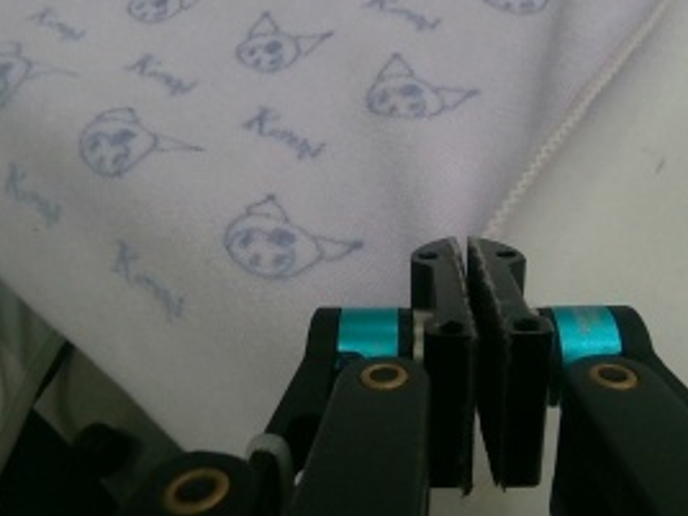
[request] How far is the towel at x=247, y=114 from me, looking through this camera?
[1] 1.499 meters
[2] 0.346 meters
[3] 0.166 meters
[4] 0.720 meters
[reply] [3]
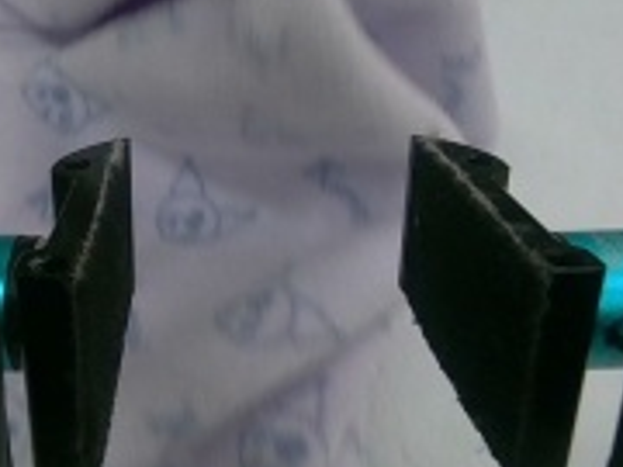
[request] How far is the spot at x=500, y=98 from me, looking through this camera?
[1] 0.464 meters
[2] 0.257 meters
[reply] [2]
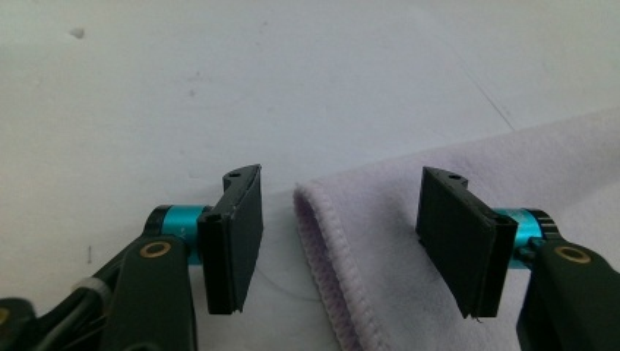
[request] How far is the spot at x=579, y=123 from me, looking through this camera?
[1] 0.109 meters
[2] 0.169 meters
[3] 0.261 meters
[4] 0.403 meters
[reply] [2]
